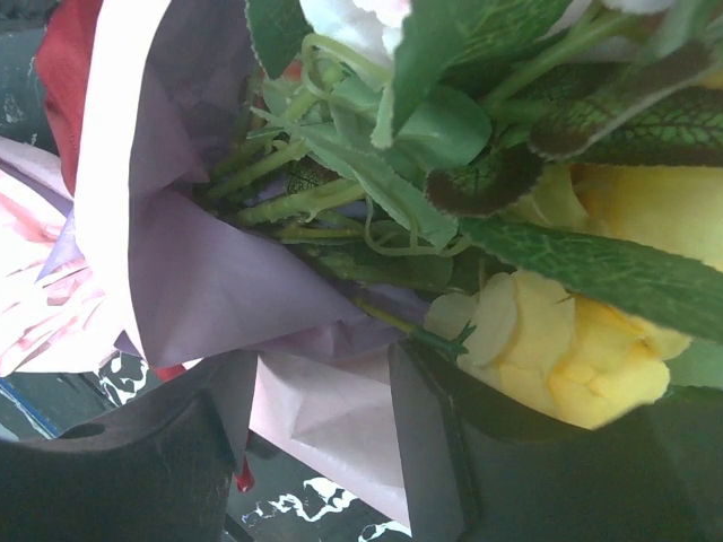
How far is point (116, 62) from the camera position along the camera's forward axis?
0.294 ft

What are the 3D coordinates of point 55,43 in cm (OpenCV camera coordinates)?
(-8.3, -6.2, 12.7)

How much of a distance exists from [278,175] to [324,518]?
0.642 ft

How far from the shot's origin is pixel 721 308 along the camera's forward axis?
0.268ft

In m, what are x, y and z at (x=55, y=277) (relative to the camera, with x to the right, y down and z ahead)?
(-0.110, 0.002, 0.169)

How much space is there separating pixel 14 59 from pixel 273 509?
0.261m

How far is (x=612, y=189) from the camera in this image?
0.097 m

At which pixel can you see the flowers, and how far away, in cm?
[573, 339], 9.2 cm

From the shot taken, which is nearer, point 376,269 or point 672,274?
point 672,274

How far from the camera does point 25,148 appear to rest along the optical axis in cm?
18.4

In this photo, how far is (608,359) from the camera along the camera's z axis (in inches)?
3.53

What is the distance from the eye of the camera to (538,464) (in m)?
0.047

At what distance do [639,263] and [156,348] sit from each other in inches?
3.86

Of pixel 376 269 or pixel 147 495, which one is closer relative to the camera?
pixel 147 495

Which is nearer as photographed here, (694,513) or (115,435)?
(694,513)

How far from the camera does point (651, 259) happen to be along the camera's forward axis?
0.288 ft

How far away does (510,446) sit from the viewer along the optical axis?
2.13 inches

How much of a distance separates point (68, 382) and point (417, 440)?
0.303m
